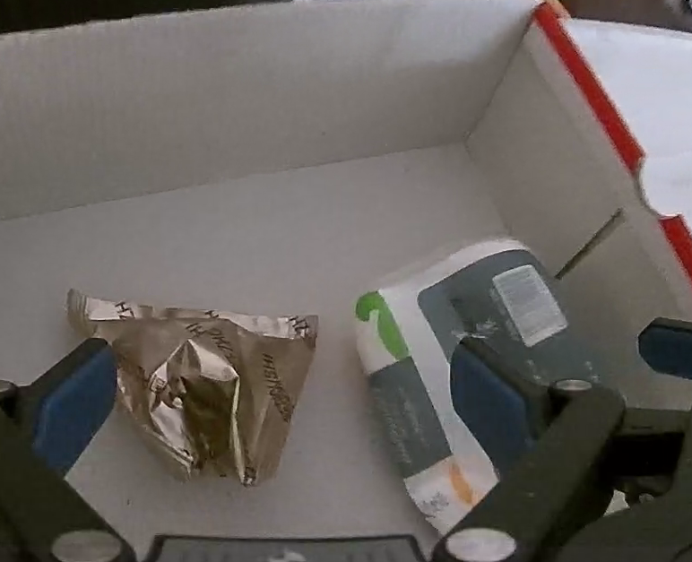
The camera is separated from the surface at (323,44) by 0.262 m.
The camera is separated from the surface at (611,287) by 0.289 m.
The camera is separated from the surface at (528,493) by 0.074 m.
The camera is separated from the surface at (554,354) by 0.262 m.
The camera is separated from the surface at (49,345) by 0.269 m.
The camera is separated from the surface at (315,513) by 0.267 m.
